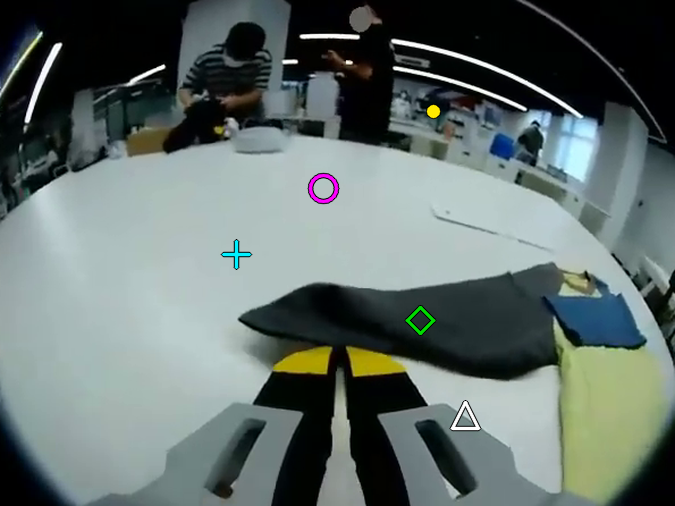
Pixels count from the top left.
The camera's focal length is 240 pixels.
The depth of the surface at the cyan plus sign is 24.9 cm.
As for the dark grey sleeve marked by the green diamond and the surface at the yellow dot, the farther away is the surface at the yellow dot.
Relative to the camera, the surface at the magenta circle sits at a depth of 43.5 cm.
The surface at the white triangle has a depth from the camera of 13.0 cm.
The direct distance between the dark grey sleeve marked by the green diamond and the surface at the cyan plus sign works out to 19.8 cm.
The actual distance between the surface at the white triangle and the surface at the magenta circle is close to 40.7 cm.
